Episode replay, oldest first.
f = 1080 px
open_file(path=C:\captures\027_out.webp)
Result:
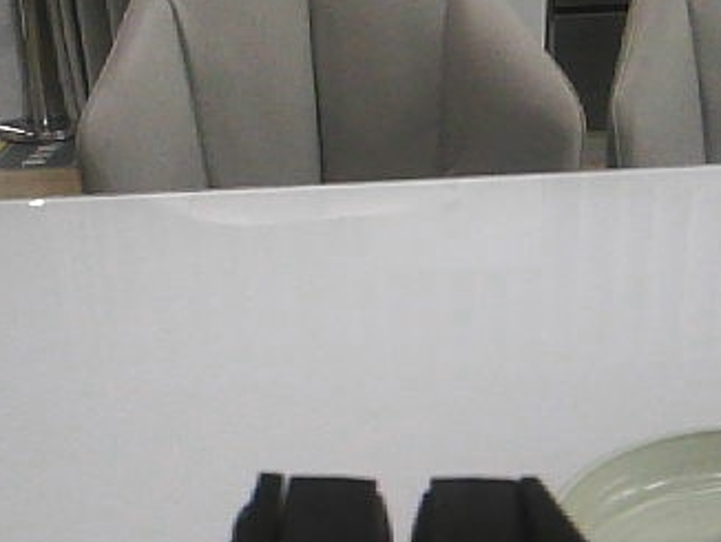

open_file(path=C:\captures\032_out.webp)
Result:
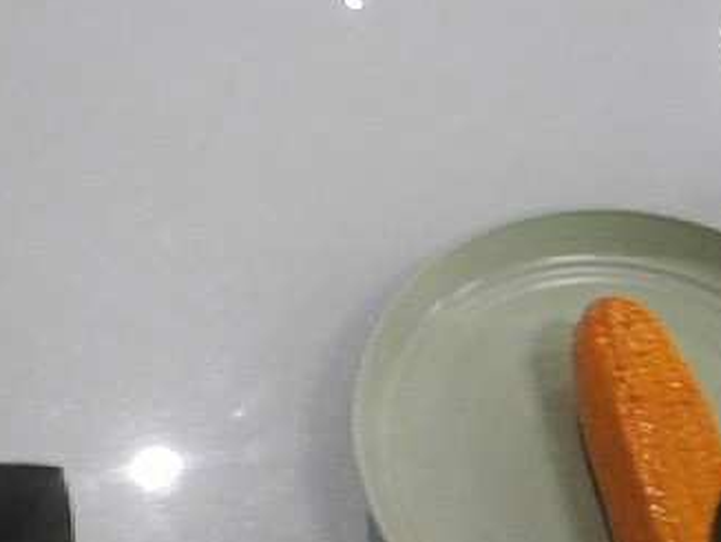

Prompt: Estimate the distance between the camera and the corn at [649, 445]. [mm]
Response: About 337 millimetres

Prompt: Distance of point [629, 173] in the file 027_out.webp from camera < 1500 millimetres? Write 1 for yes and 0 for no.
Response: 1

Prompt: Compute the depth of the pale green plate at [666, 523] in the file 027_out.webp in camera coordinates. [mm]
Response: About 410 millimetres

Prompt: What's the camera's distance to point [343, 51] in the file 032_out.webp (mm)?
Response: About 525 millimetres

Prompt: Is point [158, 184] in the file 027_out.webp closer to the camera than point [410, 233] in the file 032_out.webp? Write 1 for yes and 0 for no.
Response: 0

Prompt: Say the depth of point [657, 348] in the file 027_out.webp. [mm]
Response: About 579 millimetres

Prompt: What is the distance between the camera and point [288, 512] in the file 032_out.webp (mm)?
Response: About 368 millimetres

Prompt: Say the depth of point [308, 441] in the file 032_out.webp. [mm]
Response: About 386 millimetres

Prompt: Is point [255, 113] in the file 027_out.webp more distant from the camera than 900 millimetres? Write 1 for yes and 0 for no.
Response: 1

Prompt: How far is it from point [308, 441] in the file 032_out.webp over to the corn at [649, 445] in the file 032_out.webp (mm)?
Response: About 120 millimetres

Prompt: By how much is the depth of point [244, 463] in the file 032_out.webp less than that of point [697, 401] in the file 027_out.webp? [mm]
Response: 142 millimetres

